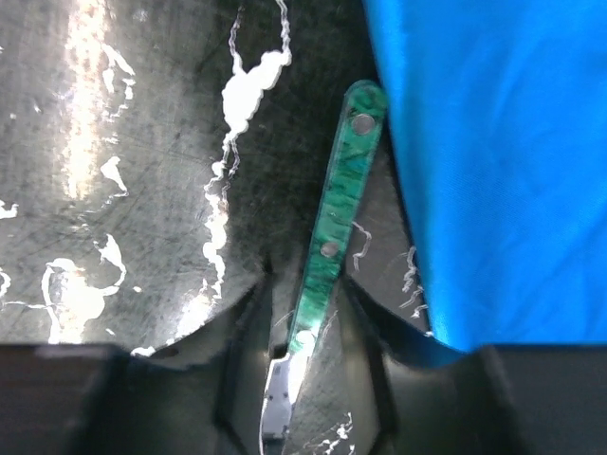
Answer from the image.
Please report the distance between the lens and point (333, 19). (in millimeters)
103 mm

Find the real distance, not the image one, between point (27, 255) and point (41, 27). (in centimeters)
8.2 cm

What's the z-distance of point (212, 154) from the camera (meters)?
0.121 m

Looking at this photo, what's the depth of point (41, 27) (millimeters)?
100 mm

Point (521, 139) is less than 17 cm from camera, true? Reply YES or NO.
YES

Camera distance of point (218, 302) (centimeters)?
15.6 cm

